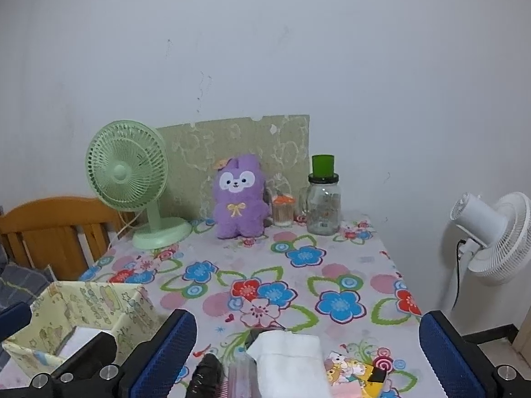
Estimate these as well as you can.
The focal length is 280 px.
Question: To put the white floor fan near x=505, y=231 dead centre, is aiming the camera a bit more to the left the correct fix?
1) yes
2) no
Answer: 2) no

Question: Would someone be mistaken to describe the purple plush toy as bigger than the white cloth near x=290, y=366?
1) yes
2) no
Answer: 2) no

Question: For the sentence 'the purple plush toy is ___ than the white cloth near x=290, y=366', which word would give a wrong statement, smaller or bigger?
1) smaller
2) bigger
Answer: 1) smaller

